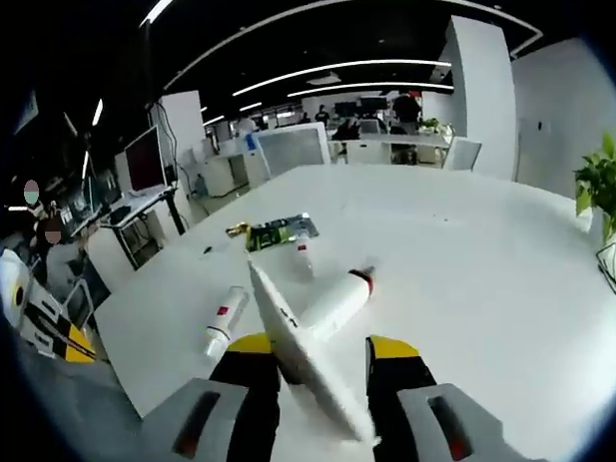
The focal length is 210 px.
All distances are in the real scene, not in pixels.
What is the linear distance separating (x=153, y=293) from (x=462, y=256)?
60.7 centimetres

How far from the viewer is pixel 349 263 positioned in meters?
0.34

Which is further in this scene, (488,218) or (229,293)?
(488,218)

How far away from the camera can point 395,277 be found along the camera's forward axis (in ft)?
0.97

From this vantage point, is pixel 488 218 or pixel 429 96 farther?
pixel 429 96

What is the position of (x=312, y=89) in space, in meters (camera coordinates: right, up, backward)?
(0.075, 3.914, -4.865)

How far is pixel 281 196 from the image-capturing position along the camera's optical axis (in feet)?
2.36

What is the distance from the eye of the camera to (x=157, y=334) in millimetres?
246

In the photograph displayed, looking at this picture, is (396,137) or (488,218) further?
(396,137)

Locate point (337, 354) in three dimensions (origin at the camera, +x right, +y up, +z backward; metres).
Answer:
(0.032, -0.137, -0.203)

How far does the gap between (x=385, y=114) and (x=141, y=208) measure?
4.97 m

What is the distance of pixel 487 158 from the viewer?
1.74 meters

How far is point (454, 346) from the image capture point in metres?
0.17

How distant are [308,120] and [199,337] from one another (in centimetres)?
623.6

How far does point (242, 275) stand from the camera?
0.36m

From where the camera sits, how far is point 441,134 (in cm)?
387.5

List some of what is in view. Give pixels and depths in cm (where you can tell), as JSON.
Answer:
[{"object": "red label", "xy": [223, 311], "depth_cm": 24.6}, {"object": "small tube", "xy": [304, 249], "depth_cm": 35.0}, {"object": "cream bottle", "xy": [337, 298], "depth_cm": 23.3}, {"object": "potted plant", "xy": [601, 189]}]

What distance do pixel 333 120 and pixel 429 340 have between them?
5663mm
